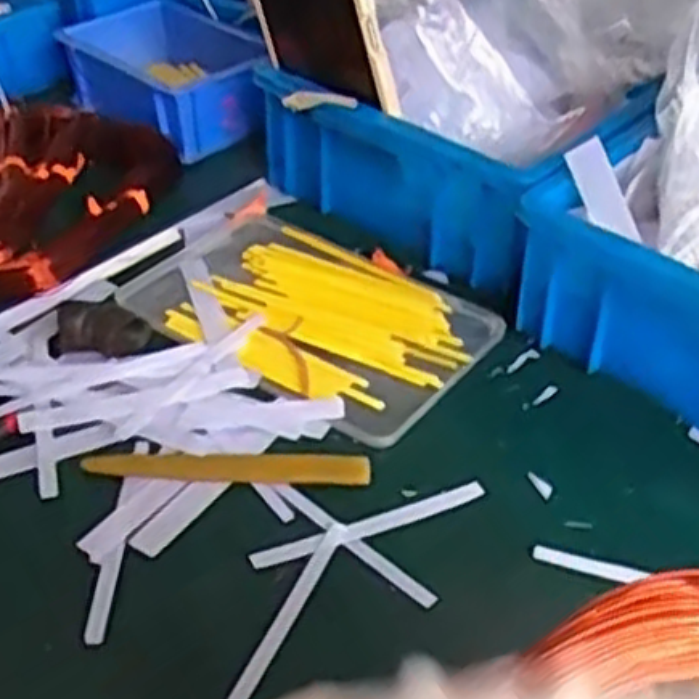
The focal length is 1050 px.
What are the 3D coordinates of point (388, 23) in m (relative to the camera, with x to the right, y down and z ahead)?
(0.025, -0.209, 0.677)

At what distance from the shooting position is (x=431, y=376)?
534 mm

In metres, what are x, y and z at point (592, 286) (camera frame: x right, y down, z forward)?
(0.118, -0.031, 0.511)

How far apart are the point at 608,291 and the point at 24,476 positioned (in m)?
0.288

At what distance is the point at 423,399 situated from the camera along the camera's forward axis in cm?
52.1

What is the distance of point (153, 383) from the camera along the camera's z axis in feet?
1.690

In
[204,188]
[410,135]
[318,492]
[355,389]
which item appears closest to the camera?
[318,492]

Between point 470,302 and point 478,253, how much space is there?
3.0 cm

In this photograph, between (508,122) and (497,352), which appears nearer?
(497,352)

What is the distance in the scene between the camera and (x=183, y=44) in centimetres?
80.1

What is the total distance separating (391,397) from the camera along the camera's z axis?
0.520m

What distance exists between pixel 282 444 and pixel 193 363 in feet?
0.227

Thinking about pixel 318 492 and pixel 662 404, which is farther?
pixel 662 404

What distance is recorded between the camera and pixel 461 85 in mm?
612

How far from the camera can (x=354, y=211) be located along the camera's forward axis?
63.2 centimetres

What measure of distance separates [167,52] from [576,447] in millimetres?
475

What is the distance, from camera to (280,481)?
476 mm

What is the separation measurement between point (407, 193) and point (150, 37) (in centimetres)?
30.4

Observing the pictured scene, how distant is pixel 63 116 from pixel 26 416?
9.45 inches

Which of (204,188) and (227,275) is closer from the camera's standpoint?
(227,275)

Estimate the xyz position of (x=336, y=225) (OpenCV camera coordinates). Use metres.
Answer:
(-0.008, -0.076, 0.644)

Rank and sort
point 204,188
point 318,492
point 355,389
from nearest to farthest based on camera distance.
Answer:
point 318,492
point 355,389
point 204,188

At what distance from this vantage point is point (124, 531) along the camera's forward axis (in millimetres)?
451
